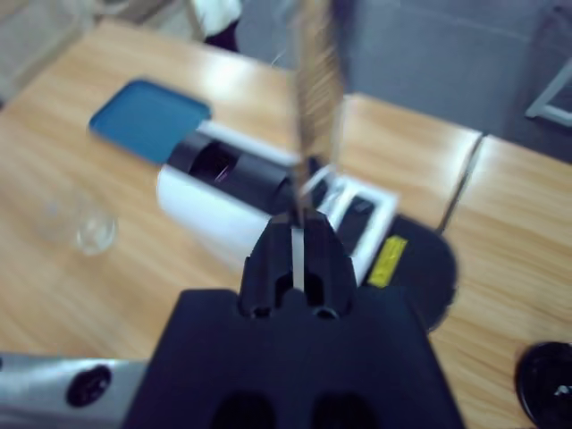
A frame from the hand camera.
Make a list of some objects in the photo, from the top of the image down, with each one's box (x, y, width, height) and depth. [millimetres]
blue tray: [89, 79, 122, 85]; 553 mm
clear glass cup: [37, 187, 81, 69]; 475 mm
black round object: [386, 214, 72, 117]; 222 mm
black round object: [515, 342, 57, 87]; 314 mm

